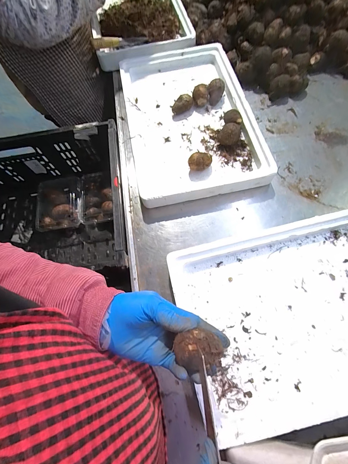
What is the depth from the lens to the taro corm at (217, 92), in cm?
56.6
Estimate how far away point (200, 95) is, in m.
0.55
